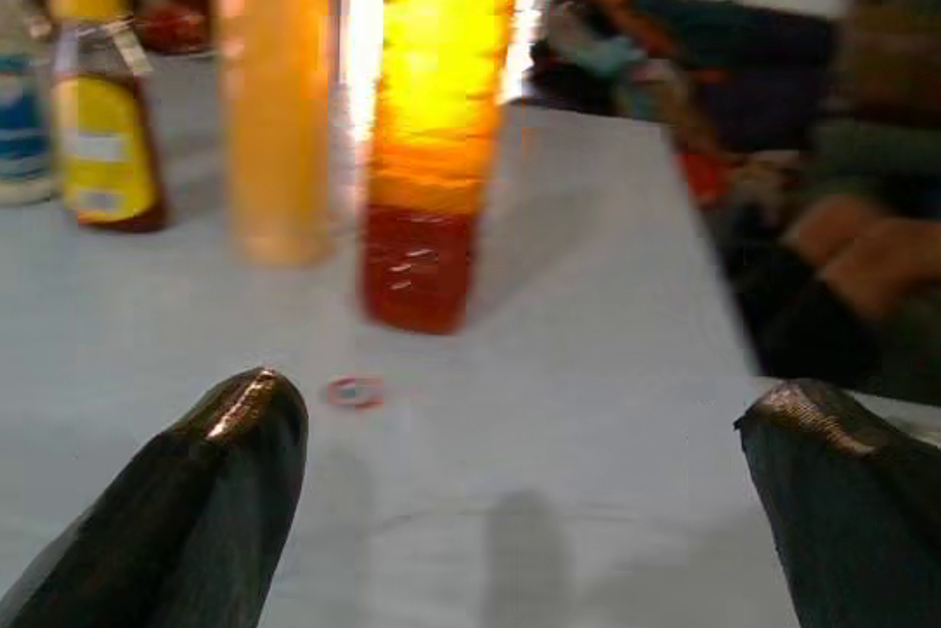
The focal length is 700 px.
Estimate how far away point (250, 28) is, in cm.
31.5
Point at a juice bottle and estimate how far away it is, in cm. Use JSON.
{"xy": [434, 134], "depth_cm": 28.4}
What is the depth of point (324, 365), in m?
0.29
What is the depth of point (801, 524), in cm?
8.6
